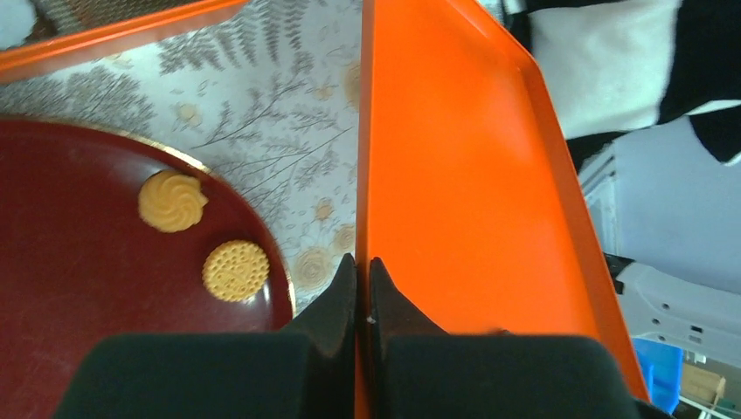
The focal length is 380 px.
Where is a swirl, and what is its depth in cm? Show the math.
Pixel: (173, 201)
Endpoints: (162, 230), (181, 174)
Apparent size = sqrt((181 - 162)^2 + (230 - 174)^2) = 59 px
True size ≈ 4.1 cm
Distance from the camera = focal length * true size / apparent size = 380 * 4.1 / 59 = 26.4 cm
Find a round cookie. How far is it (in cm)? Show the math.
Pixel: (235, 266)
Endpoints: (203, 271), (268, 271)
Apparent size = 268 - 203 = 65 px
True size ≈ 4.8 cm
Distance from the camera = focal length * true size / apparent size = 380 * 4.8 / 65 = 28.1 cm
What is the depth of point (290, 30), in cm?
29.3
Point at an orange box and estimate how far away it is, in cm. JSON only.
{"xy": [31, 60], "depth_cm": 17.6}
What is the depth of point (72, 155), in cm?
22.3
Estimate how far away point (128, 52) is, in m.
0.235
